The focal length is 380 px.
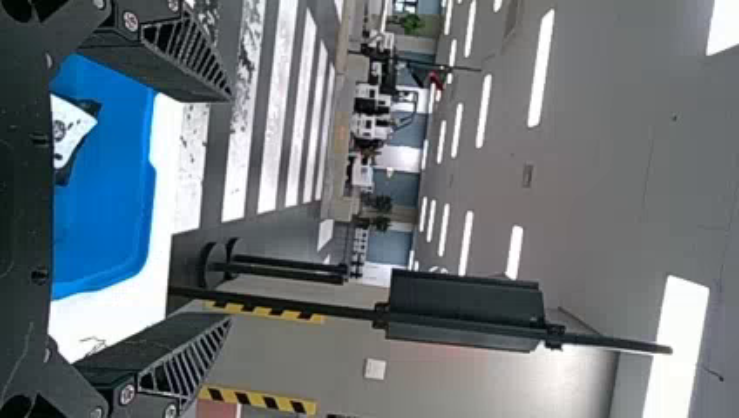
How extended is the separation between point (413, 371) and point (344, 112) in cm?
575.5

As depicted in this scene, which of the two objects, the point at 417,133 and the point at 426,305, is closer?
the point at 426,305

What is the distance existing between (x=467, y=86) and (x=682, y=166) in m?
6.534

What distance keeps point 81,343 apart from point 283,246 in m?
4.034

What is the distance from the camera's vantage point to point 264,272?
251.1cm

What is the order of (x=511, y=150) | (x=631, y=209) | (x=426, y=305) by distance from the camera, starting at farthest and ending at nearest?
(x=511, y=150), (x=631, y=209), (x=426, y=305)

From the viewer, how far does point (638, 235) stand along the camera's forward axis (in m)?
2.339

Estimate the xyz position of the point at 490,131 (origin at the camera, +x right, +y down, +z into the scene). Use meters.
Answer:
(1.978, -1.251, 6.175)

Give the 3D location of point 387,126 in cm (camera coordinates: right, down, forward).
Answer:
(49.4, -225.7, 1045.4)

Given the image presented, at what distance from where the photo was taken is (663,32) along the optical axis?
238.4cm

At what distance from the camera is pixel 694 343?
1826mm

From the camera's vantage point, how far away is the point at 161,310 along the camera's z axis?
0.599 m

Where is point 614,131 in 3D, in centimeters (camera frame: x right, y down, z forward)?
(180.1, -56.3, 275.7)

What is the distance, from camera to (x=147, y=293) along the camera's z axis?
0.554 metres

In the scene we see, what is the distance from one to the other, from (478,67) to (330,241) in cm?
488.3

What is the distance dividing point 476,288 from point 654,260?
48.54 inches

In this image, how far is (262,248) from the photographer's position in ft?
11.943

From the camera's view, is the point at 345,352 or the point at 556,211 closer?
the point at 345,352

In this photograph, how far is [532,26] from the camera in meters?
4.810

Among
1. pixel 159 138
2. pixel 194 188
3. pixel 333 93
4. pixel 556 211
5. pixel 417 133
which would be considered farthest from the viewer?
pixel 417 133

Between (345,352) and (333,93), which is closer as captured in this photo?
(345,352)

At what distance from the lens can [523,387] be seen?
2.410 meters

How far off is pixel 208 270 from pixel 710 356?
8.912 feet
